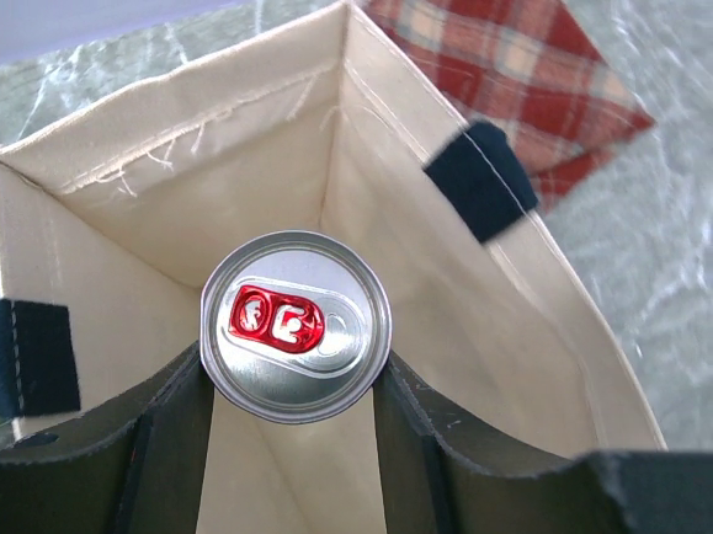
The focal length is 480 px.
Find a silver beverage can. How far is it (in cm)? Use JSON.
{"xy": [296, 310], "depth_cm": 12.9}
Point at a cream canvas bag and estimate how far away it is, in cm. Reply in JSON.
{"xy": [309, 126], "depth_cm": 22.3}
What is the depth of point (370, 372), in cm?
12.6
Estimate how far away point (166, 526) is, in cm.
9.1
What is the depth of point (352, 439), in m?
0.390
